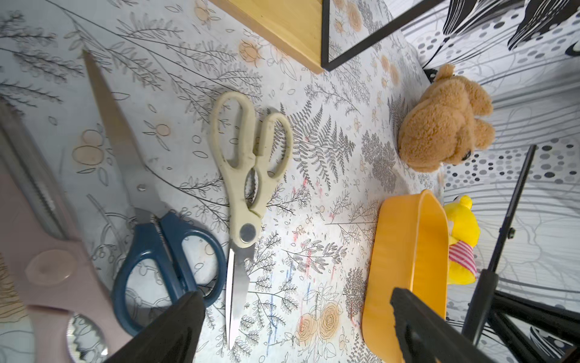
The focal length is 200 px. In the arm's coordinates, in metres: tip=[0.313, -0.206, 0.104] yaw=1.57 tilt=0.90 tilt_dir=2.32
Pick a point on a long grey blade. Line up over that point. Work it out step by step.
Long grey blade: at (137, 178)
Spot straight below the gripper: (217, 260)
Gap right in the picture ≈ -0.053 m
Gap up in the picture ≈ 0.056 m
Picture right, in the arm's axes = (cos(yaw), sin(yaw)) = (cos(1.57), sin(1.57)) = (0.001, 1.000)
Picture up, in the arm's axes = (-sin(yaw), cos(yaw)) = (-1.000, 0.001)
Move = gap right × picture right + gap up × picture up = -0.053 × (0.001, 1.000) + 0.056 × (-1.000, 0.001) = (-0.056, -0.053) m
Goal = tip + move = (0.313, -0.206) + (-0.056, -0.053) = (0.257, -0.259) m
Length of the move = √((-0.056)² + (-0.053)²) = 0.077 m
Lined up to begin with (within 0.02 m)? 0.077 ≥ 0.02, so no
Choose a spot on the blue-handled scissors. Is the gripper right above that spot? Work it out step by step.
Blue-handled scissors: at (147, 247)
Spot straight below the gripper: (217, 260)
Gap right in the picture ≈ -0.047 m
Gap up in the picture ≈ 0.016 m
Picture right, in the arm's axes = (cos(yaw), sin(yaw)) = (cos(1.57), sin(1.57)) = (0.001, 1.000)
Picture up, in the arm's axes = (-sin(yaw), cos(yaw)) = (-1.000, 0.001)
Move = gap right × picture right + gap up × picture up = -0.047 × (0.001, 1.000) + 0.016 × (-1.000, 0.001) = (-0.016, -0.047) m
Goal = tip + move = (0.313, -0.206) + (-0.016, -0.047) = (0.297, -0.253) m
Length of the move = √((-0.016)² + (-0.047)²) = 0.050 m
Lined up (within 0.02 m)? 0.050 ≥ 0.02, so no
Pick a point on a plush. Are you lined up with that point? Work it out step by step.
Plush: at (442, 132)
Spot straight below the gripper: (217, 260)
Gap right in the picture ≈ 0.338 m
Gap up in the picture ≈ 0.147 m
Picture right, in the arm's axes = (cos(yaw), sin(yaw)) = (cos(1.57), sin(1.57)) = (0.001, 1.000)
Picture up, in the arm's axes = (-sin(yaw), cos(yaw)) = (-1.000, 0.001)
Move = gap right × picture right + gap up × picture up = 0.338 × (0.001, 1.000) + 0.147 × (-1.000, 0.001) = (-0.147, 0.338) m
Goal = tip + move = (0.313, -0.206) + (-0.147, 0.338) = (0.166, 0.132) m
Length of the move = √((-0.147)² + 0.338²) = 0.369 m
Lined up (within 0.02 m)? 0.369 ≥ 0.02, so no
